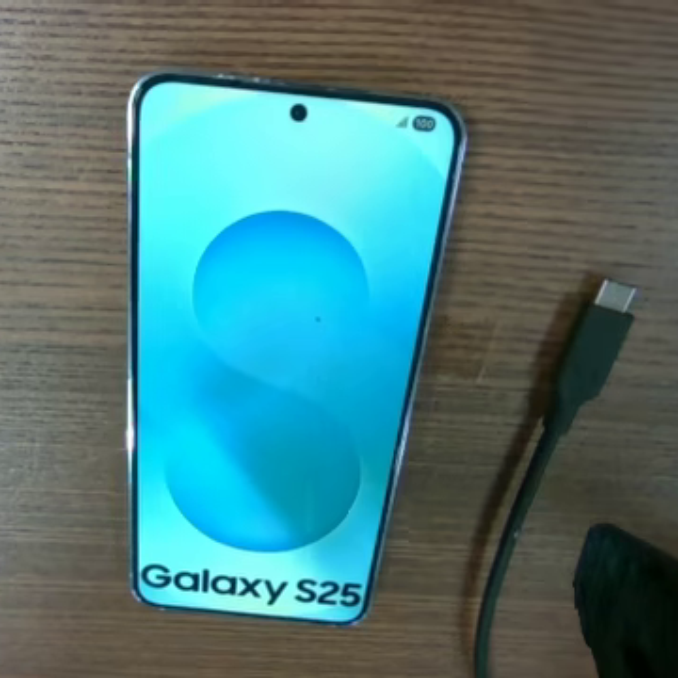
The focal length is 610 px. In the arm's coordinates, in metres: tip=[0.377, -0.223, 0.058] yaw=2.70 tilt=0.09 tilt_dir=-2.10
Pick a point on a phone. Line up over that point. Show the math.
Phone: at (289, 339)
Where the gripper would land: (284, 392)
Offset right in the picture ≈ 0.001 m
Offset up in the picture ≈ 0.014 m
Picture right, in the arm's axes = (cos(yaw), sin(yaw)) = (cos(2.70), sin(2.70)) = (-0.904, 0.427)
Picture up, in the arm's axes = (-sin(yaw), cos(yaw)) = (-0.427, -0.904)
Move = offset right × picture right + offset up × picture up = 0.001 × (-0.904, 0.427) + 0.014 × (-0.427, -0.904) = (-0.007, -0.012) m
New position = tip + move = (0.377, -0.223) + (-0.007, -0.012) = (0.370, -0.235) m
Length of the move = √((-0.007)² + (-0.012)²) = 0.014 m
Lined up to begin with (within 0.02 m)? 0.014 < 0.02, so yes
